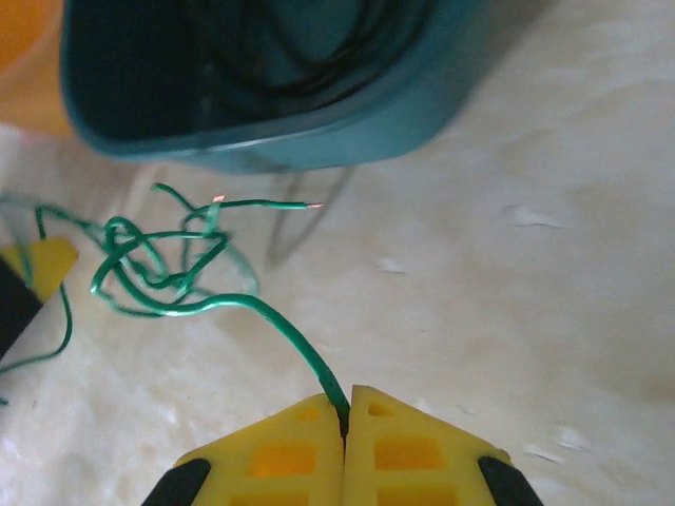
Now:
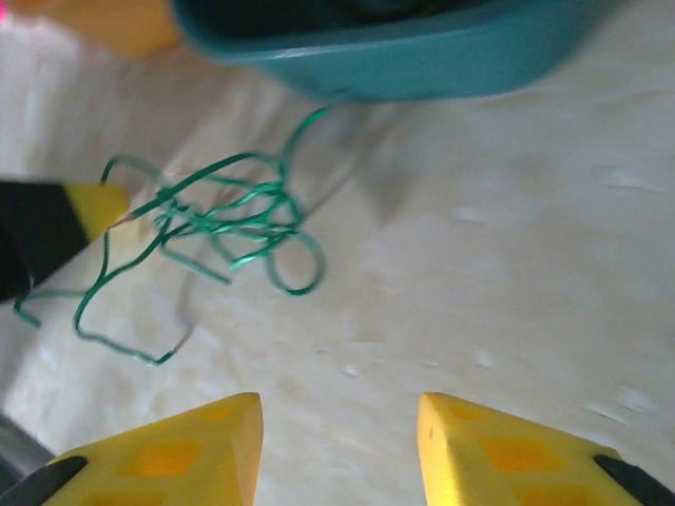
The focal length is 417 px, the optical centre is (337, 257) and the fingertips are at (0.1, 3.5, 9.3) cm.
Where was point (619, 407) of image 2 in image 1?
[556, 447]
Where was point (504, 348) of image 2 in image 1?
[442, 396]
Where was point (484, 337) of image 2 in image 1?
[423, 387]
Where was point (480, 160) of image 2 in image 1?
[397, 211]
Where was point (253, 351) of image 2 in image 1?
[209, 422]
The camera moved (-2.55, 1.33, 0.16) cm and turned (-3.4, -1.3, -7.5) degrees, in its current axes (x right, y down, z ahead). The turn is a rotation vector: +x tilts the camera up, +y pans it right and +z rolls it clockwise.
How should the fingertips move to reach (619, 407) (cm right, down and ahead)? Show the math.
Same point in image 1: (556, 447)
Lens distortion: small
With the camera's turn undone = (556, 447) rotated by (3.4, 1.3, 7.5) degrees = (537, 447)
Shift in x = 537 - 619 = -82 px
Pixels from centre = 537 - 337 = 200 px
Depth = (focal length * move right - pixels from centre * move ahead) / shift = (417 * (-2.55) - 200 * 0.16) / (-82) = (-1063.35 - 32) / (-82) = -1095.35 / (-82) = 13.4 cm
Right of the camera: about 9.2 cm
Down from the camera: about 4.9 cm
From the fingertips = (right, down, depth) - fingertips = (9.2, 4.9, 13.4) - (0.1, 3.5, 9.3) = (9.1, 1.4, 4.1) cm
If I closed now, would that point be between the fingertips? no
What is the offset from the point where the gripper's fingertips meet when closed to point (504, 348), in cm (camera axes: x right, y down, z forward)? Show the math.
Same point in image 1: (442, 396)
Lens distortion: small
With the camera's turn undone = (442, 396) rotated by (3.4, 1.3, 7.5) degrees = (433, 383)
Shift in x = 433 - 504 = -71 px
Pixels from centre = 433 - 337 = 96 px
Depth = (focal length * move right - pixels from centre * move ahead) / shift = (417 * (-2.55) - 96 * 0.16) / (-71) = (-1063.35 - 15.36) / (-71) = -1078.71 / (-71) = 15.2 cm
Right of the camera = (x - centre x) * depth / focal length = (504 - 337) * 15.2 / 417 = 6.1 cm
Down from the camera = (y - centre y) * depth / focal length = (348 - 257) * 15.2 / 417 = 3.3 cm
From the fingertips = (right, down, depth) - fingertips = (6.1, 3.3, 15.2) - (0.1, 3.5, 9.3) = (6.0, -0.2, 5.9) cm
If I closed now, would that point be between the fingertips? no
